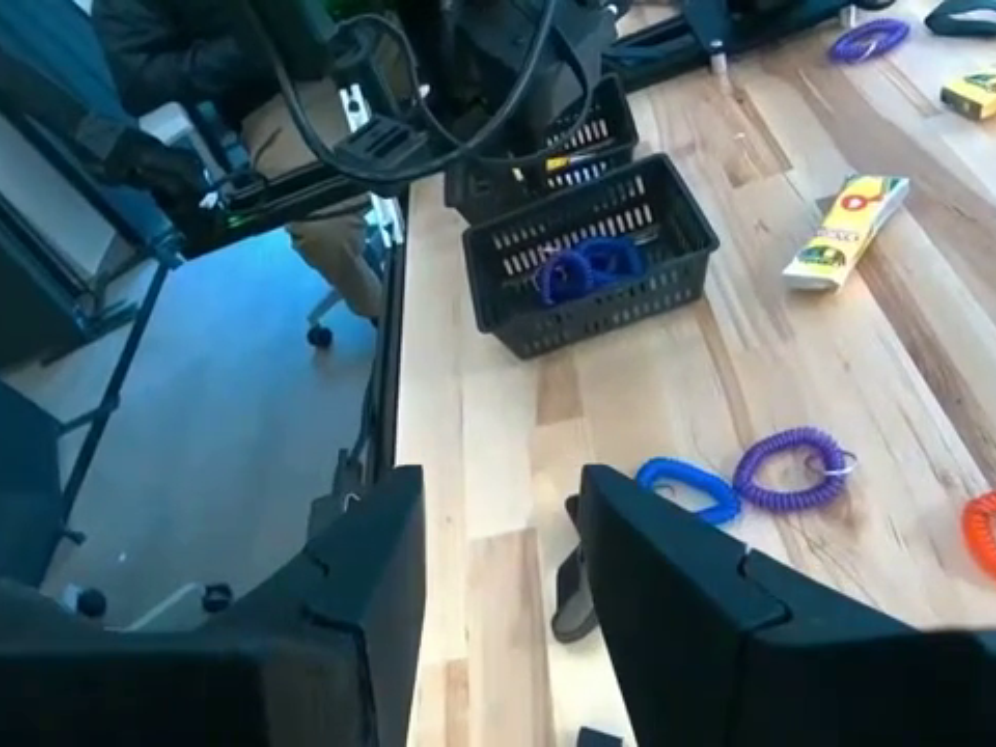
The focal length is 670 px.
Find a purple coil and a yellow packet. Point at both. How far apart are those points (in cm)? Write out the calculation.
Purple coil: at (814, 438), depth ~ 35.4 cm
Yellow packet: at (868, 200), depth ~ 41.4 cm
Difference across the image ~ 15.7 cm
Depth difference = 41.4 - 35.4 = 6.0 cm
Distance = sqrt(difference across the image**2 + depth difference**2) = sqrt(15.7**2 + 6.0**2) = 16.8 cm
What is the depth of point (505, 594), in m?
0.377
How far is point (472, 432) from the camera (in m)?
0.457
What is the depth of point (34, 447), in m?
2.077
